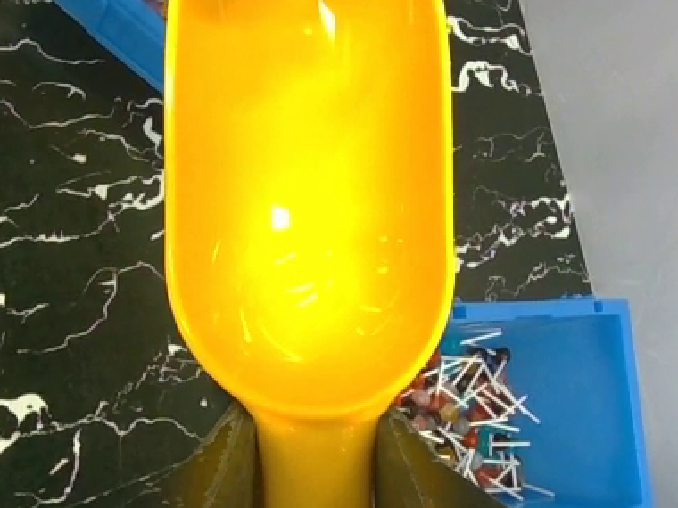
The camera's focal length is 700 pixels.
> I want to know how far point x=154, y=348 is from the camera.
39.4 centimeters
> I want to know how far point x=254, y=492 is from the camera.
12.8 centimeters
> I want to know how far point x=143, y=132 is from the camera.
41.8 centimeters
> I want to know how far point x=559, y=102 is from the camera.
66.0 centimeters
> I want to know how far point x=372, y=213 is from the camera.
14.6 centimeters
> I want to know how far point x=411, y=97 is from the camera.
14.9 centimeters
